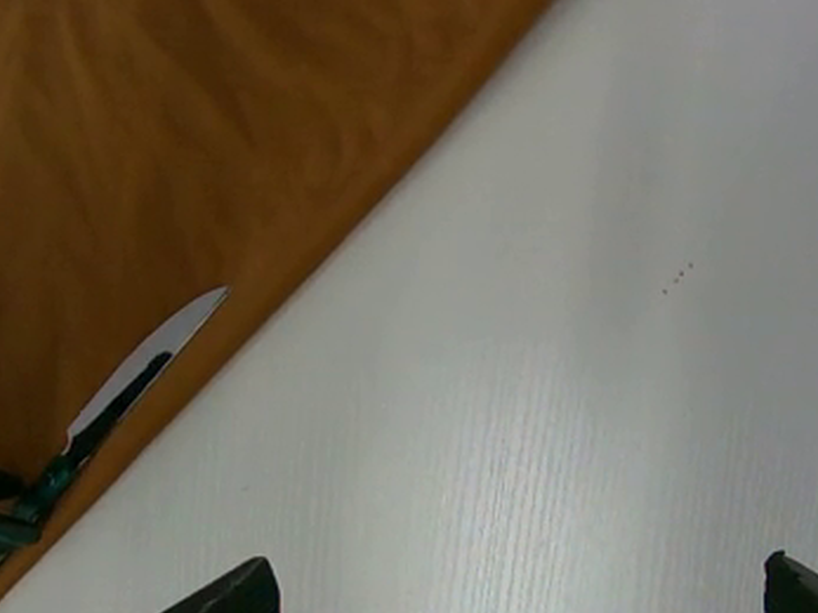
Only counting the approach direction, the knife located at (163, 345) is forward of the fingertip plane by 21 cm.
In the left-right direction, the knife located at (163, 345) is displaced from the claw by 16 cm to the left.
